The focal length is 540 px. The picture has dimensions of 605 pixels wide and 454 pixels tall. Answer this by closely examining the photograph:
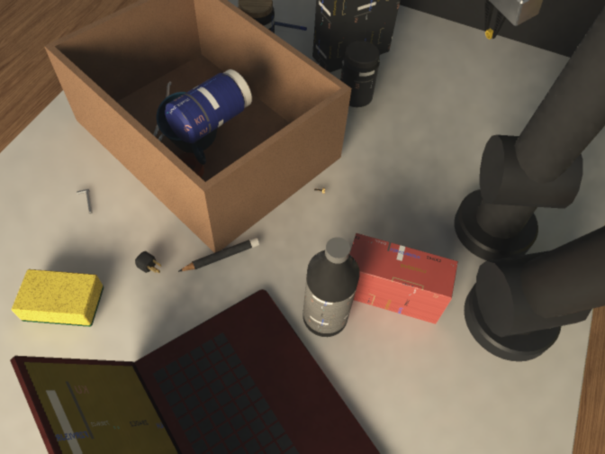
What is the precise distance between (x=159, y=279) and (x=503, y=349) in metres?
0.531

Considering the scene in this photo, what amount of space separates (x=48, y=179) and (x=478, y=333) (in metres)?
0.758

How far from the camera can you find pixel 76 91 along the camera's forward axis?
91.1 centimetres

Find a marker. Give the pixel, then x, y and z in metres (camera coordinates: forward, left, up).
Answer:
(221, 254), at (0.871, 0.128, -0.044)

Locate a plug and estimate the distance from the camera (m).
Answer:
(147, 262), 0.844 m

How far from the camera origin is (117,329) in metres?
0.811

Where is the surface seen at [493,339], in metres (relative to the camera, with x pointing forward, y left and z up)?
(0.787, -0.280, -0.164)

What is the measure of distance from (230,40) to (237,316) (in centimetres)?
53.0

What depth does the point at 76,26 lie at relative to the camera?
2.468 meters

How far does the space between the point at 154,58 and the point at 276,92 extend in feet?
0.828

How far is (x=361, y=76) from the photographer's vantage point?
100.6 centimetres

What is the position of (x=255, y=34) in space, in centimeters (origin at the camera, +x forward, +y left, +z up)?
(95.3, 8.2, 33.6)

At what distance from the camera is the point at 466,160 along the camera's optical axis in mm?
1017

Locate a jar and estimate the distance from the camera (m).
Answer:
[360, 71], 0.998 m

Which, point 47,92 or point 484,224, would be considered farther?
point 47,92

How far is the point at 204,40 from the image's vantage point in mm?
1095

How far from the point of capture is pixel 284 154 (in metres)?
0.843

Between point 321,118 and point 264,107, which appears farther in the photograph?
point 264,107

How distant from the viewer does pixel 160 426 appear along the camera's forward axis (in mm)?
714

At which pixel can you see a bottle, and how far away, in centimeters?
[330, 288], 69.2 centimeters
